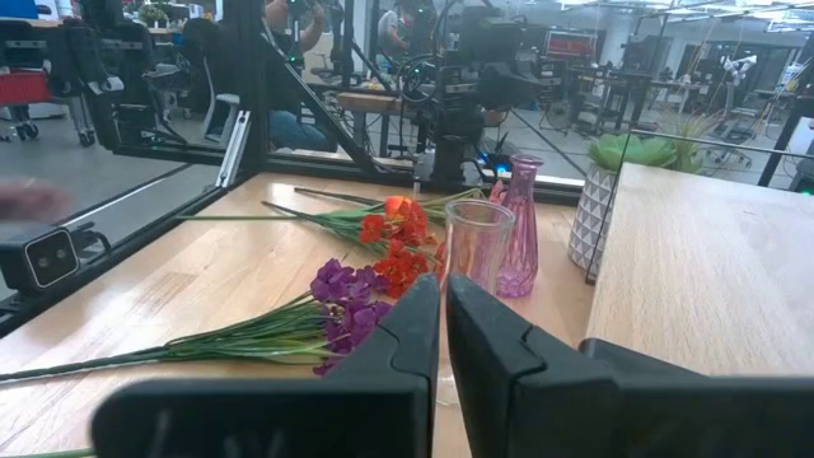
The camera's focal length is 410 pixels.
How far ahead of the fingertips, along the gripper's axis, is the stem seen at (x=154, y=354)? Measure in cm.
around 15.9 centimeters
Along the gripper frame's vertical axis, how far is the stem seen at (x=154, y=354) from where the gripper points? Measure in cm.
14.3 centimeters down
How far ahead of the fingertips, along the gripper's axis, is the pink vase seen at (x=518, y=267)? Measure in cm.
around 29.8 centimeters
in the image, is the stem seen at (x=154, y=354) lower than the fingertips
yes
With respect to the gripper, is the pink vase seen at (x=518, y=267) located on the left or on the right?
right
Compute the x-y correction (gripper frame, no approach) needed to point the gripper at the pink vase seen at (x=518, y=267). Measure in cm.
10.8 centimeters to the right / 13.8 centimeters down
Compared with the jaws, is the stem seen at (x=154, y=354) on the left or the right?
left
